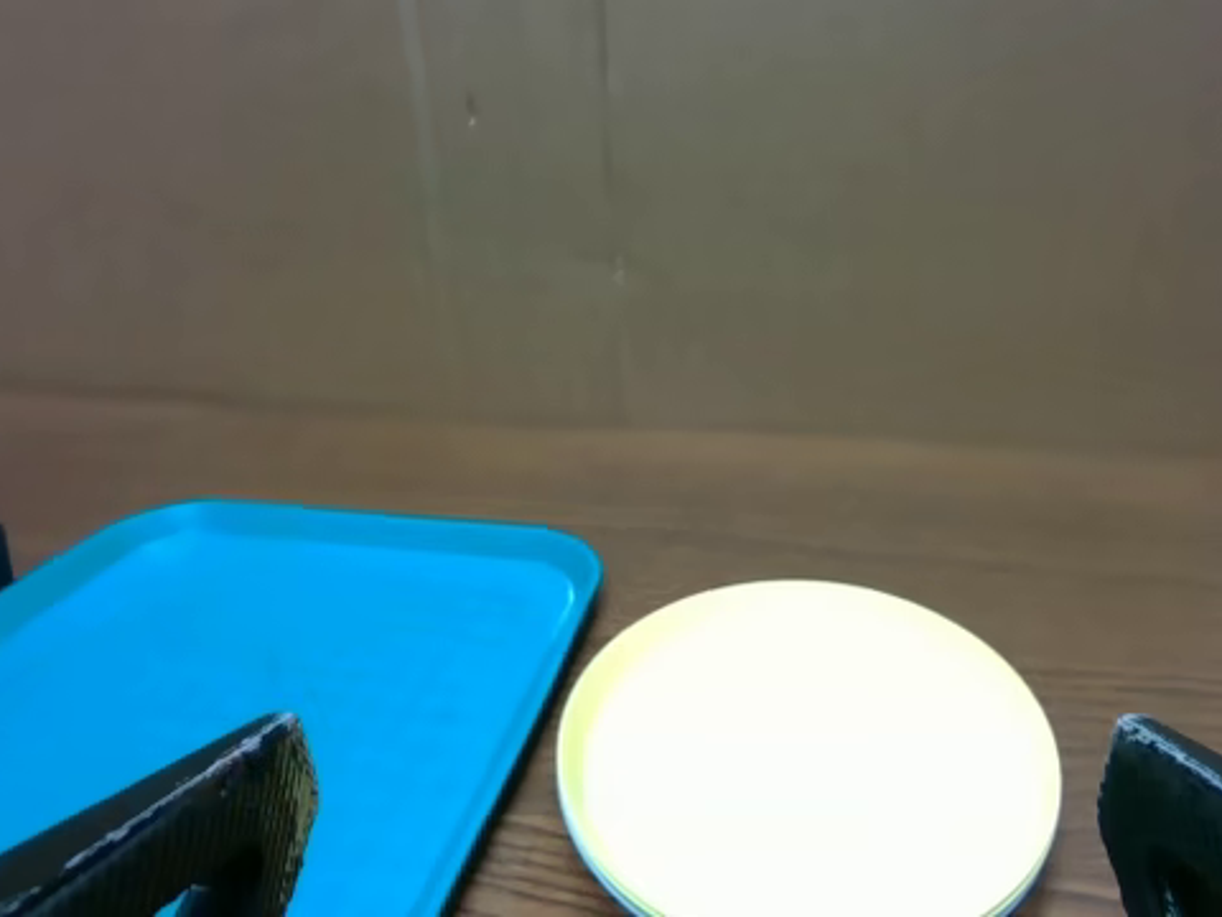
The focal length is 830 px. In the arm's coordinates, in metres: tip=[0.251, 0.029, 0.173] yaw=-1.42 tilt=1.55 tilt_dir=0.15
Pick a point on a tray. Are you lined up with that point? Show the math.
Tray: at (232, 612)
Going straight down, the gripper lands: below the image
Error right in the image ~ -0.249 m
Error up in the image ~ 0.279 m
Image right, in the arm's axes = (cos(yaw), sin(yaw)) = (cos(-1.42), sin(-1.42)) = (0.150, -0.989)
Image up, in the arm's axes = (-sin(yaw), cos(yaw)) = (0.989, 0.150)
Move = error right * image right + error up * image up = -0.249 * (0.150, -0.989) + 0.279 * (0.989, 0.150) = (0.239, 0.288) m
Goal = tip + move = (0.251, 0.029) + (0.239, 0.288) = (0.490, 0.317) m
Distance to move = sqrt(0.239**2 + 0.288**2) = 0.374 m
Lined up (within 0.02 m)? 0.374 >= 0.02, so no
